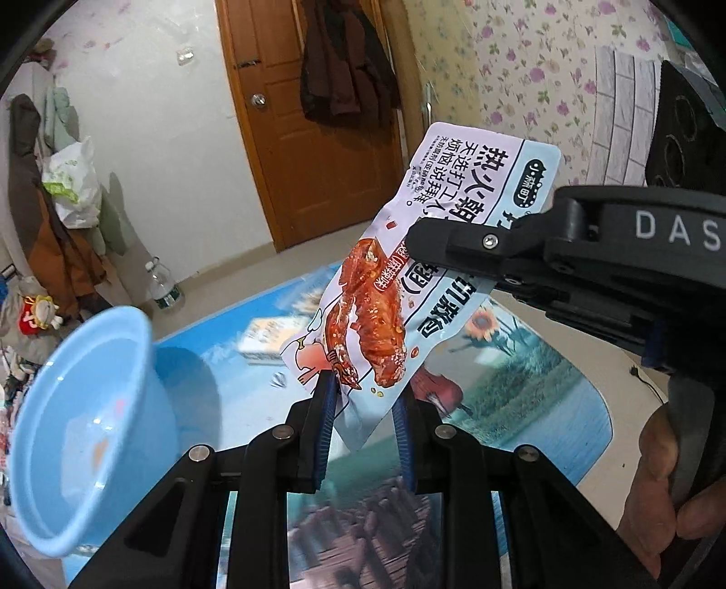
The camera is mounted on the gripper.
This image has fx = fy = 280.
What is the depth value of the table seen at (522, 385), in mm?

Estimated at 193 millimetres.

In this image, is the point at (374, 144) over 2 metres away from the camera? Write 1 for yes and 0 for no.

0

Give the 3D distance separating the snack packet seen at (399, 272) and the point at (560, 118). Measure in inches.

It comes to 43 inches.

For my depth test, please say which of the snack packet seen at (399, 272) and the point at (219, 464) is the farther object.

The snack packet seen at (399, 272) is further.

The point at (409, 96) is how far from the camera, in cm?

Approximately 120 centimetres.

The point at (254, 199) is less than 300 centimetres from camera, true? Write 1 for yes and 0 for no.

1

